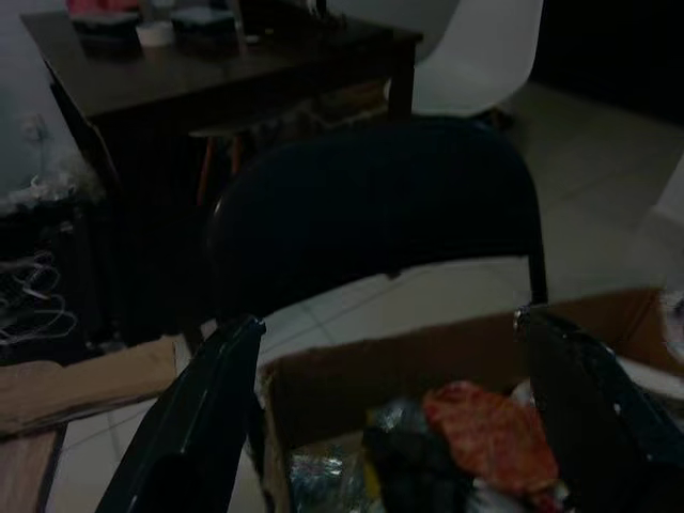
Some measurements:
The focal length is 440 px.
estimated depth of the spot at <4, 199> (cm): 136.2
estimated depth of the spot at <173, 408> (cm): 7.2
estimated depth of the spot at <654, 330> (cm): 50.8
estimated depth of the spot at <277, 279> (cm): 48.5
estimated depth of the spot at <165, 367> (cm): 25.1
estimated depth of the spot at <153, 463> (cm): 6.4
